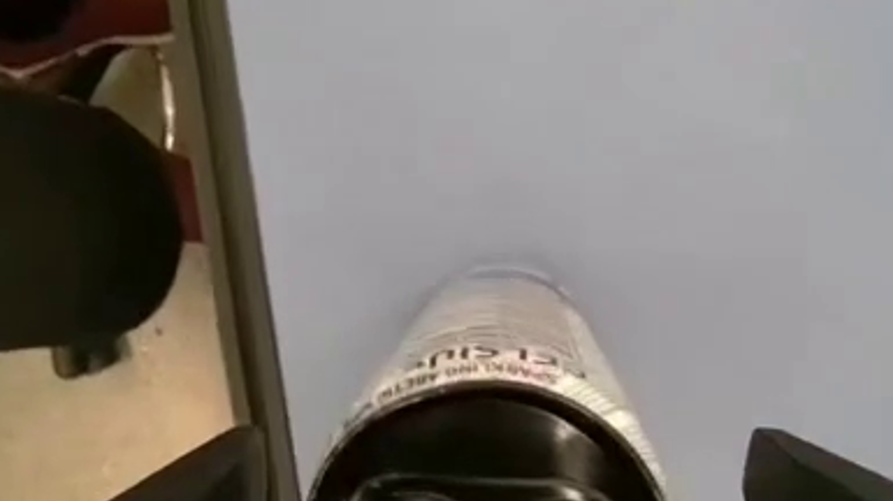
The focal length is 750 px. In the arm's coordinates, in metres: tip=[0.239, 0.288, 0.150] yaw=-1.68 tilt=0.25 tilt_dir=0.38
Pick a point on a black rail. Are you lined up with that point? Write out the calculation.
Black rail: pixel (242, 263)
Where the gripper would land: (532, 339)
Error right in the picture ≈ -0.091 m
Error up in the picture ≈ 0.024 m
Picture right, in the arm's axes = (cos(yaw), sin(yaw)) = (cos(-1.68), sin(-1.68)) = (-0.109, -0.994)
Picture up, in the arm's axes = (-sin(yaw), cos(yaw)) = (0.994, -0.109)
Move = error right × picture right + error up × picture up = -0.091 × (-0.109, -0.994) + 0.024 × (0.994, -0.109) = (0.034, 0.088) m
New position = tip + move = (0.239, 0.288) + (0.034, 0.088) = (0.273, 0.376) m
Length of the move = √(0.034² + 0.088²) = 0.094 m
Lined up (within 0.02 m)? 0.094 ≥ 0.02, so no
